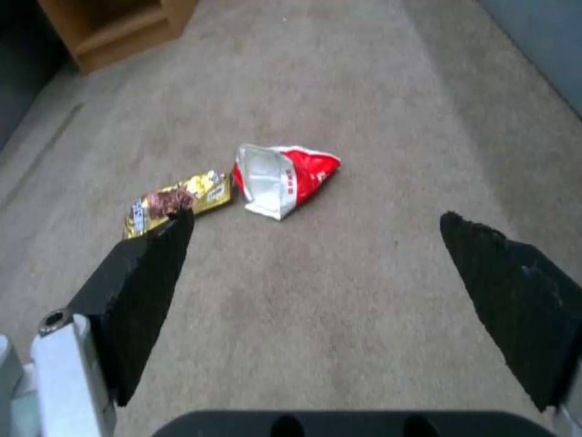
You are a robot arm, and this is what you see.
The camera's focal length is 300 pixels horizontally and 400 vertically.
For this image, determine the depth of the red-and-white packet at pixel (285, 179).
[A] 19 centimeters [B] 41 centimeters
[B] 41 centimeters
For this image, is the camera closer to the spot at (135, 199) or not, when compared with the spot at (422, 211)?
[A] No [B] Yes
[A] No
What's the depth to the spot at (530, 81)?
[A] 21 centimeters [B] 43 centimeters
[B] 43 centimeters
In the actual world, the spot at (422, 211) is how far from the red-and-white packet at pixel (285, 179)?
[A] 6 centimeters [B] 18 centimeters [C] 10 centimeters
[B] 18 centimeters
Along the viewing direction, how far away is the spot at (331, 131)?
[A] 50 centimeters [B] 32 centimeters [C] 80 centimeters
[A] 50 centimeters
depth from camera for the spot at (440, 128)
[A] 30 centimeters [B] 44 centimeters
[B] 44 centimeters
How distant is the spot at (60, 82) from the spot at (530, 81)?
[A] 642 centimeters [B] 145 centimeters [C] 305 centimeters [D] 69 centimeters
[B] 145 centimeters
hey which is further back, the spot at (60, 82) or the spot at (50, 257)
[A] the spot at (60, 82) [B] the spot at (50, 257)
[A] the spot at (60, 82)
